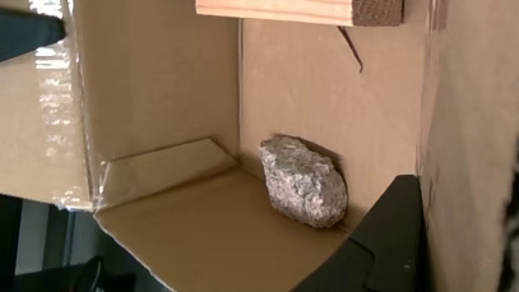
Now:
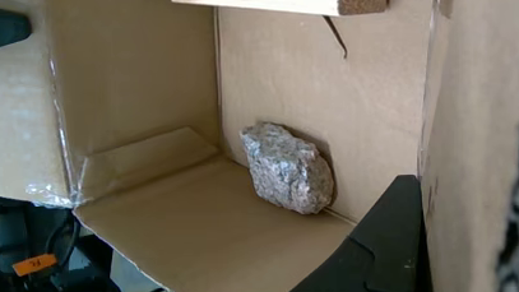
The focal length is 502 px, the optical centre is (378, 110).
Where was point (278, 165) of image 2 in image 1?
[293, 177]
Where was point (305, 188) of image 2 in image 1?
[318, 201]
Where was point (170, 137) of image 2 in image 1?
[190, 147]
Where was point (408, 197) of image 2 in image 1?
on the gripper
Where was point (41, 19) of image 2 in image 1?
[74, 27]
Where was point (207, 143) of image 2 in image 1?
[226, 155]
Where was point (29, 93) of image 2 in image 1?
[60, 97]
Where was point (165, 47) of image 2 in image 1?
[190, 60]
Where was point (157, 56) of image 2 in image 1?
[182, 68]
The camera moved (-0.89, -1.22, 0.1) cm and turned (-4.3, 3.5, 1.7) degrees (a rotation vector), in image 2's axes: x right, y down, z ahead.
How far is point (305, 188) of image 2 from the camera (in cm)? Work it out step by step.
Same point in image 1: (318, 201)
Lens distortion: small
Without the rotation = (318, 201) rotated by (4.3, -3.5, -1.7) degrees = (290, 165)
Shift in y = 165 - 188 = -23 px
Pixels from centre = 165 - 110 = 55 px
Depth = (focal length * move down - pixels from centre * move ahead) / shift = (502 * (-1.22) - 55 * 0.1) / (-23) = (-612.44 - 5.5) / (-23) = -617.94 / (-23) = 26.9 cm
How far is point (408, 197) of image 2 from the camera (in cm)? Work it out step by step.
Same point in image 1: it moves with the camera, so can't triangulate
Depth ~ 9.4 cm
